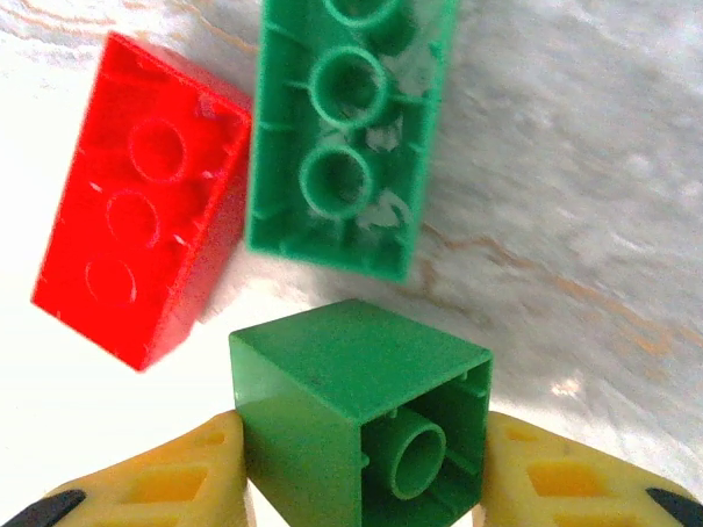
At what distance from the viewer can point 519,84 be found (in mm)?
90

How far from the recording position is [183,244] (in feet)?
0.317

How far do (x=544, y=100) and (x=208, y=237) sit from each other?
73mm

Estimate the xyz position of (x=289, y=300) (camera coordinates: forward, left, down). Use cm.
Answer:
(11.5, 1.5, 0.9)

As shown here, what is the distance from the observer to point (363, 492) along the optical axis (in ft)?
0.264

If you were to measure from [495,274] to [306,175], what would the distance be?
0.048 m

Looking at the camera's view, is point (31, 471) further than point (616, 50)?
Yes

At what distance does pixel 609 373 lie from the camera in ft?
0.329

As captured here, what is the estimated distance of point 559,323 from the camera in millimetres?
100

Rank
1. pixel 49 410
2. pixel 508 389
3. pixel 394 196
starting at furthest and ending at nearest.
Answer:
pixel 49 410
pixel 508 389
pixel 394 196

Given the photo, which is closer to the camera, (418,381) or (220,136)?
(418,381)

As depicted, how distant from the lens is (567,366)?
0.336 feet

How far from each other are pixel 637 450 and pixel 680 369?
0.022 m

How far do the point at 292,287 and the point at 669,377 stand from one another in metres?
0.089

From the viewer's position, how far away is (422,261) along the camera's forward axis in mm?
104

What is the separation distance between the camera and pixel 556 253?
9.7 centimetres

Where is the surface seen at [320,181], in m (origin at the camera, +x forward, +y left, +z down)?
(0.085, 0.006, -0.015)
